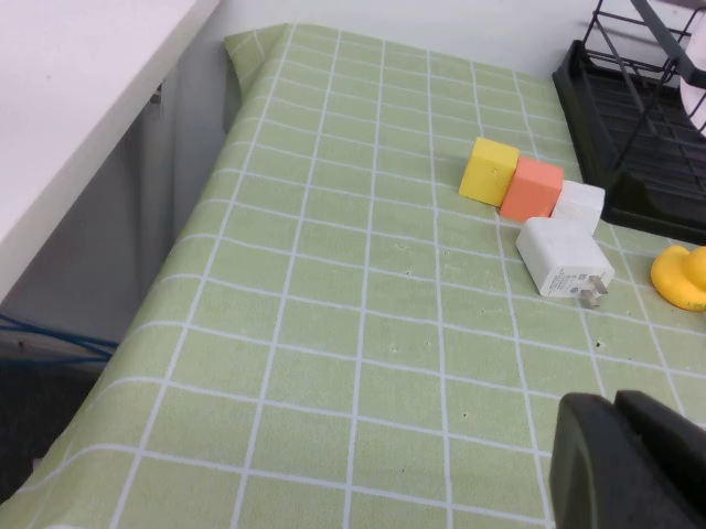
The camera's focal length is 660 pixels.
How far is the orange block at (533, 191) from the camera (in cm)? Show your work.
Real size ≈ 4.7 cm
Endpoints: (522, 222), (544, 163)
Size in pixels = √((544 - 522)² + (222 - 163)²) = 63 px
Depth = focal length × real size / size in pixels = 660 × 4.7 / 63 = 49.2 cm
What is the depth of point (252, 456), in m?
0.311
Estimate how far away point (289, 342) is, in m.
0.372
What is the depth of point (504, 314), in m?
0.427
